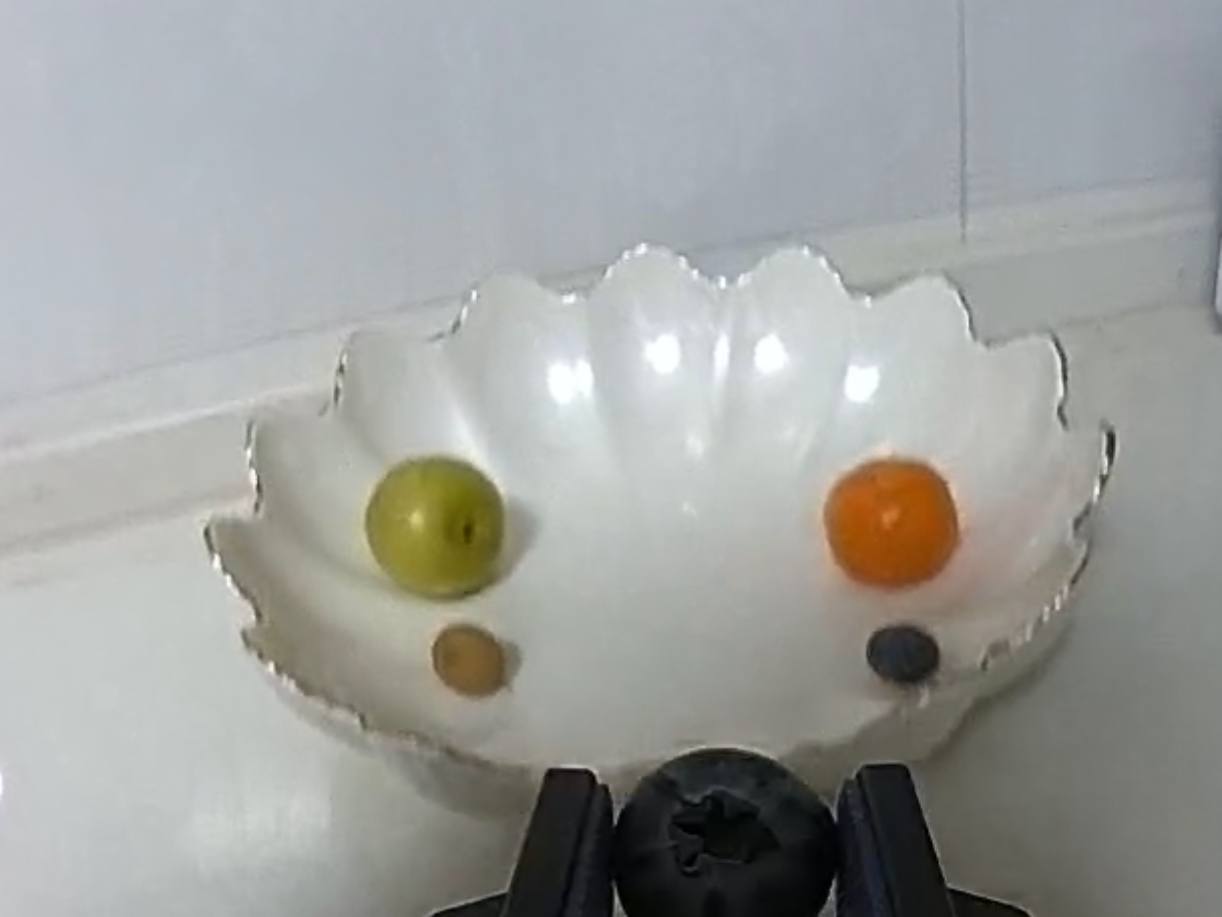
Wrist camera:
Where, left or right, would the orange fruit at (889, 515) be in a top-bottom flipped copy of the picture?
Right
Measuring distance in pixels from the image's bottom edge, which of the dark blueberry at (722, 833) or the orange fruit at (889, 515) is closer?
The dark blueberry
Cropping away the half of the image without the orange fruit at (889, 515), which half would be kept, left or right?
Right
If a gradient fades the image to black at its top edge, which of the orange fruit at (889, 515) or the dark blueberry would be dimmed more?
The orange fruit
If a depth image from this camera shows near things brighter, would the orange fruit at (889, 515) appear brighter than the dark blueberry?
No
